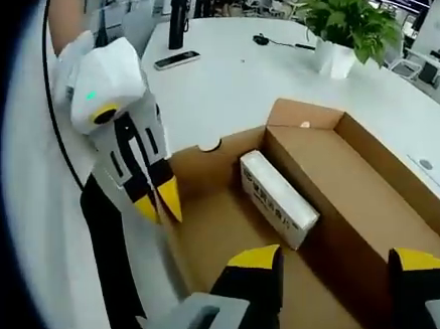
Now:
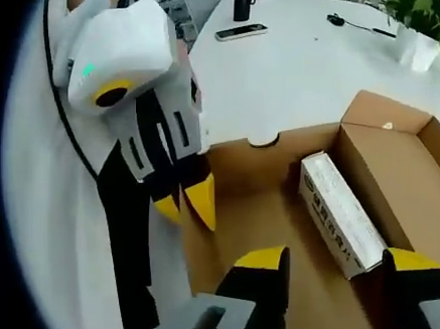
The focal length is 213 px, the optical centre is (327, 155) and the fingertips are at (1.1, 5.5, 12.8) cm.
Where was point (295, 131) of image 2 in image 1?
[232, 136]
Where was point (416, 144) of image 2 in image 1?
[334, 137]
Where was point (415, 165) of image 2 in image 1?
[332, 152]
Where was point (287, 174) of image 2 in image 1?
[231, 172]
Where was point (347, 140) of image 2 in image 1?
[273, 139]
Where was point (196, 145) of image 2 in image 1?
[163, 152]
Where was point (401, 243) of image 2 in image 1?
[333, 217]
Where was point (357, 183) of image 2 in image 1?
[288, 173]
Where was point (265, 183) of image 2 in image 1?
[214, 182]
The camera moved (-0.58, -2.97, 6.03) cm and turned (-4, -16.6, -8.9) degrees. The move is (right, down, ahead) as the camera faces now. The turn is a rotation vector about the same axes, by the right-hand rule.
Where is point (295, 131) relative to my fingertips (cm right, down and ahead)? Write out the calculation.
Same point in image 1: (232, 136)
Lens distortion: too large to triangulate
Depth ~ 18.9 cm
Right of the camera = (x - centre x) * depth / focal length = (295 - 327) * 18.9 / 213 = -2.8 cm
Down from the camera = (y - centre y) * depth / focal length = (131 - 155) * 18.9 / 213 = -2.1 cm
From the fingertips = (right, down, depth) - fingertips = (-2.8, -2.1, 18.9) - (1.1, 5.5, 12.8) = (-3.9, -7.6, 6.1) cm
Between the fingers? no
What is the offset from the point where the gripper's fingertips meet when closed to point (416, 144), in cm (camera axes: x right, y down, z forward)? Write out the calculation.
Same point in image 1: (334, 137)
Lens distortion: small
With the camera's turn undone = (334, 137) rotated by (4, 16.6, 8.9) degrees = (402, 127)
Parallax in y = 127 - 144 = -17 px
Pixels from centre = 127 - 155 = -28 px
Depth = (focal length * move down - pixels from centre * move ahead) / parallax = (213 * (-2.97) - (-28) * 6.03) / (-17) = (-632.61 - (-168.84)) / (-17) = -463.77 / (-17) = 27.3 cm
Right of the camera ~ 12.1 cm
Down from the camera ~ -1.6 cm
From the fingertips = (right, down, depth) - fingertips = (12.1, -1.6, 27.3) - (1.1, 5.5, 12.8) = (11.0, -7.1, 14.5) cm
Between the fingers? no
